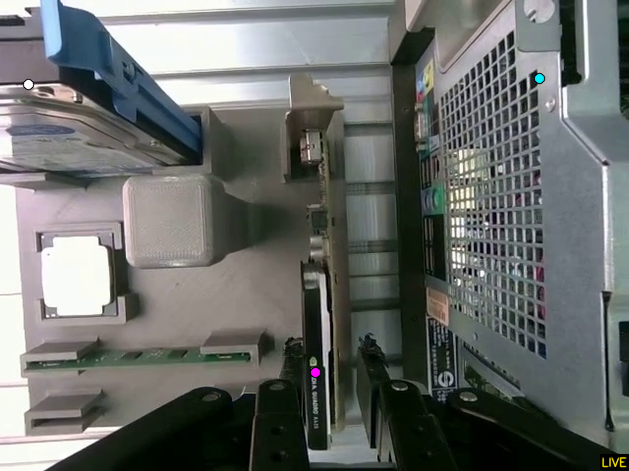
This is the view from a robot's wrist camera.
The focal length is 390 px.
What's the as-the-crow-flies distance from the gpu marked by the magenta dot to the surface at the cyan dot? 148 mm.
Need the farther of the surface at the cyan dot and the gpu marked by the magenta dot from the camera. The gpu marked by the magenta dot.
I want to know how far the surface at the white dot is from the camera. 105 mm.
